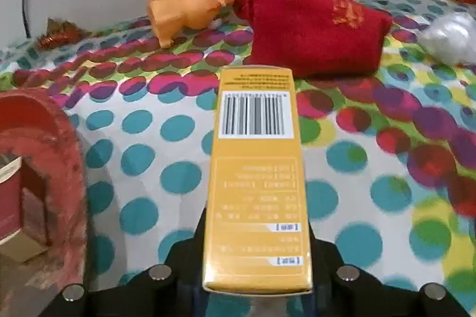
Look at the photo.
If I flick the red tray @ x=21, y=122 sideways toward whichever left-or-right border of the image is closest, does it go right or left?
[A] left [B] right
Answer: A
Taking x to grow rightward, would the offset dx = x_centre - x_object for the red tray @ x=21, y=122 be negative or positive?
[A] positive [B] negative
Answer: A
